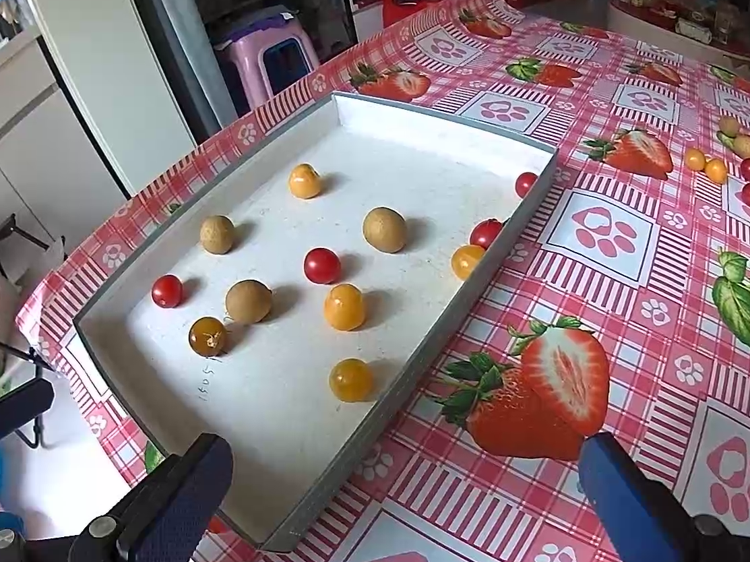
What width must the gripper clear to close on the yellow cherry tomato at (352, 377)? In cm, please. Leave out the unit.
2.1
